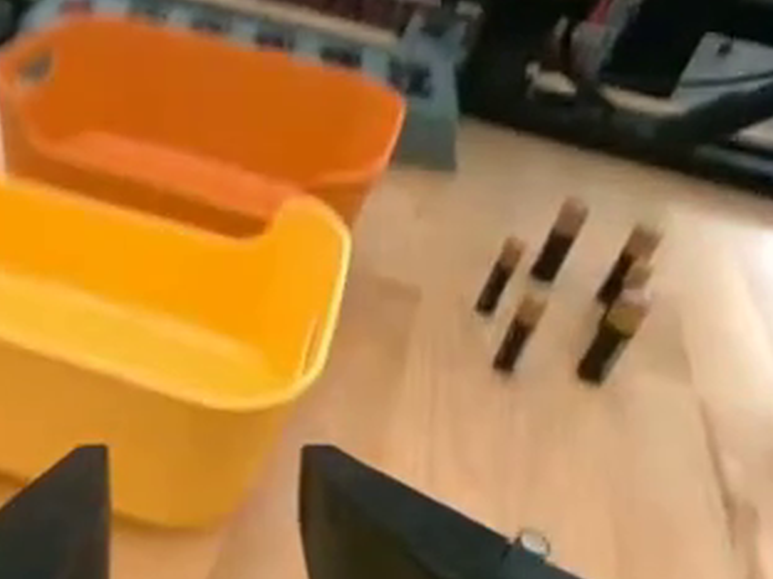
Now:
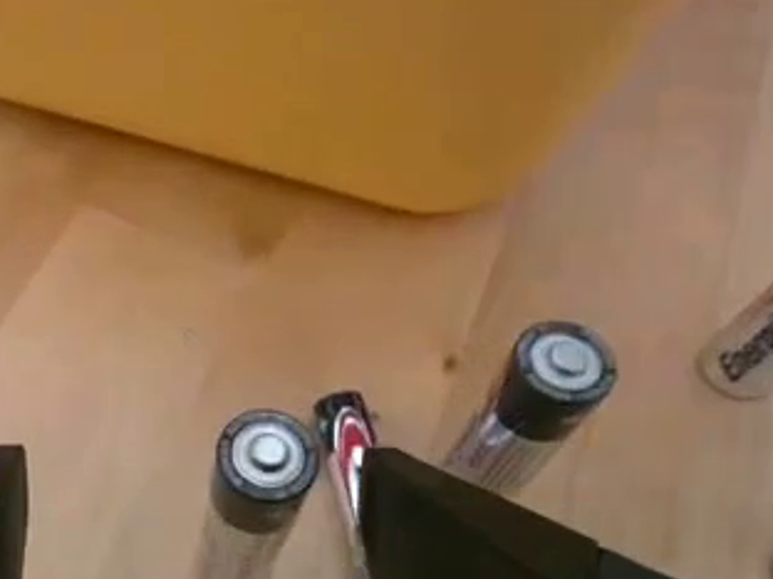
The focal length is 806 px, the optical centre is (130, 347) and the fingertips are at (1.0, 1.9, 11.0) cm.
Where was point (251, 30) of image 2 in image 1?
[55, 420]
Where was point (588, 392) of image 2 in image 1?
out of view
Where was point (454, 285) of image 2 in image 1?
[188, 577]
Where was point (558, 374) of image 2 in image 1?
out of view
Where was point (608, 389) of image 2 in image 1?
out of view
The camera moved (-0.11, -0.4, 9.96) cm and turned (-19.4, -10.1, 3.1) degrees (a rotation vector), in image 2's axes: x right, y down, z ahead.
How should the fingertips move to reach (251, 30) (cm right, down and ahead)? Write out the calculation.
Match in image 1: (55, 420)
Lens distortion: small
With the camera's turn undone = (55, 420) rotated by (19.4, 10.1, -3.1) degrees = (195, 142)
Disparity in y = 142 - 30 = 112 px
Pixels from centre = 142 - 347 = -205 px
Depth = (focal length * move down - pixels from centre * move ahead) / disparity = (806 * (-0.4) - (-205) * 9.96) / 112 = (-322.4 - (-2041.8)) / 112 = 1719.4 / 112 = 15.4 cm
Right of the camera = (x - centre x) * depth / focal length = (251 - 130) * 15.4 / 806 = 2.3 cm
Down from the camera = (y - centre y) * depth / focal length = (30 - 347) * 15.4 / 806 = -6.1 cm
From the fingertips = (right, down, depth) - fingertips = (2.3, -6.1, 15.4) - (1.0, 1.9, 11.0) = (1.3, -8.0, 4.4) cm
Is that point where the fingertips would close? no
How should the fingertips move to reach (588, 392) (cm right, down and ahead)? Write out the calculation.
Match in image 1: out of view, so can't triangulate
Depth by eye ~ 10.9 cm
Right of the camera = (x - centre x) * depth / focal length = (588 - 130) * 10.9 / 806 = 6.2 cm
Down from the camera = (y - centre y) * depth / focal length = (392 - 347) * 10.9 / 806 = 0.6 cm
From the fingertips = (right, down, depth) - fingertips = (6.2, 0.6, 10.9) - (1.0, 1.9, 11.0) = (5.2, -1.3, -0.1) cm
Is that point where the fingertips would close? no
